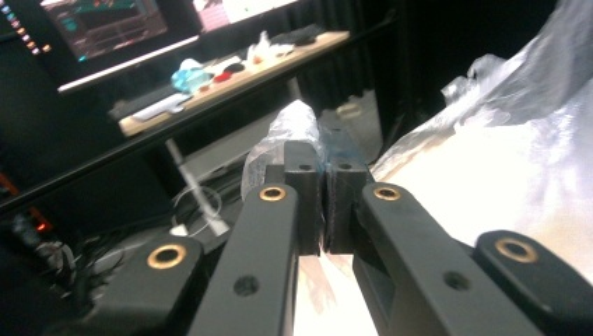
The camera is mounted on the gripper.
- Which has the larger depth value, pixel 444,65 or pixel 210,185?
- pixel 210,185
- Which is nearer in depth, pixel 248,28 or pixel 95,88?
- pixel 95,88
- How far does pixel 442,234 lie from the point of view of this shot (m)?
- around 0.06 m
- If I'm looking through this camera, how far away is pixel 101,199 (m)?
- around 1.57 m
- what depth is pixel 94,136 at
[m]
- around 1.49 m
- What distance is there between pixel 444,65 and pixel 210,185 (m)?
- around 1.50 m
